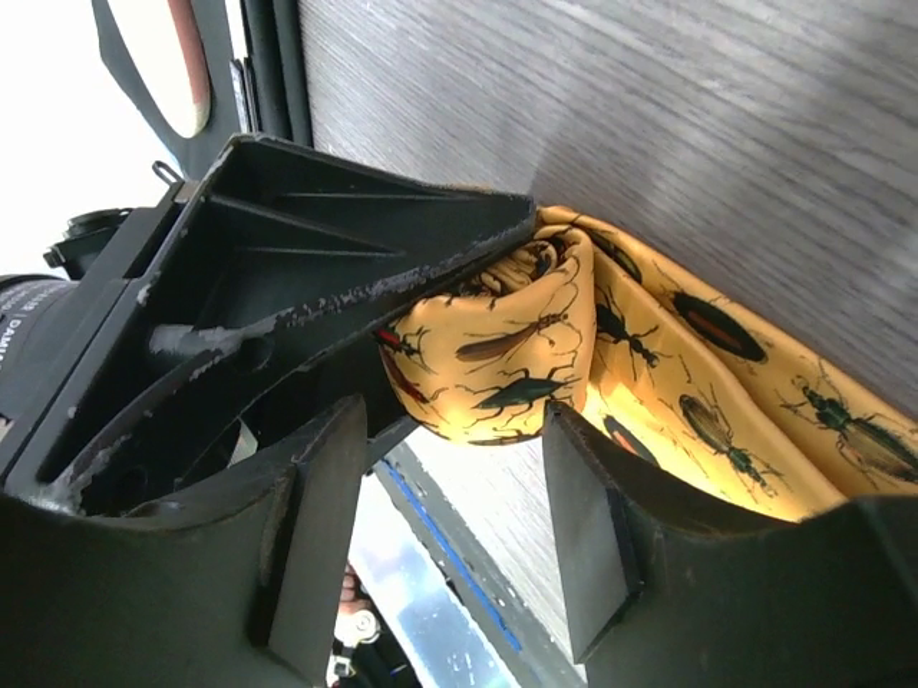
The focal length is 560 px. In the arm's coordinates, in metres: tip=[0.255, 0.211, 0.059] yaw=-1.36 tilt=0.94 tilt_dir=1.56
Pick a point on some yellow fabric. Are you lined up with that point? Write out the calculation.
Yellow fabric: at (588, 321)
Spot straight below the gripper: (580, 341)
Error right in the picture ≈ 0.013 m
Error up in the picture ≈ 0.024 m
Picture right, in the arm's axes = (cos(yaw), sin(yaw)) = (cos(-1.36), sin(-1.36)) = (0.209, -0.978)
Picture up, in the arm's axes = (-sin(yaw), cos(yaw)) = (0.978, 0.209)
Move = error right × picture right + error up × picture up = 0.013 × (0.209, -0.978) + 0.024 × (0.978, 0.209) = (0.026, -0.008) m
Goal = tip + move = (0.255, 0.211) + (0.026, -0.008) = (0.281, 0.203) m
Length of the move = √(0.026² + (-0.008)²) = 0.027 m
Lined up (within 0.02 m)? 0.027 ≥ 0.02, so no
